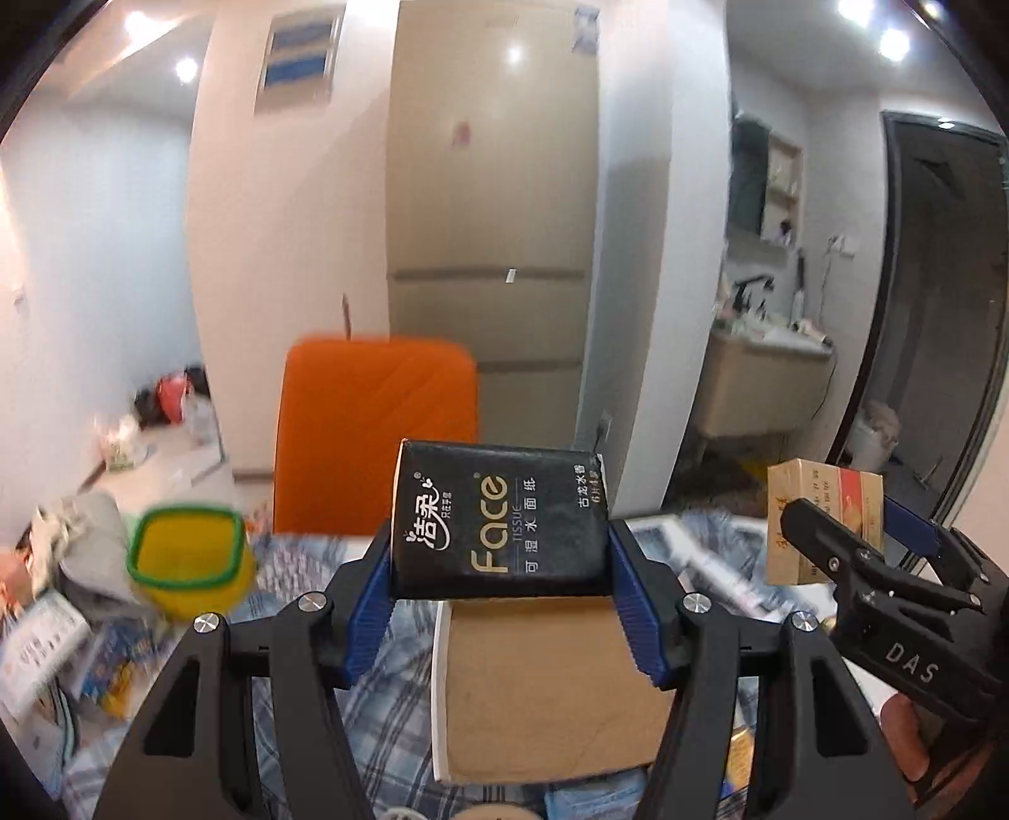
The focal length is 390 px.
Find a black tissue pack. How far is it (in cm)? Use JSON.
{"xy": [485, 522], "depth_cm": 10.3}
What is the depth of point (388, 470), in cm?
59.9
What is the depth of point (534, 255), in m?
0.896
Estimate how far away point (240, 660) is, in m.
0.055
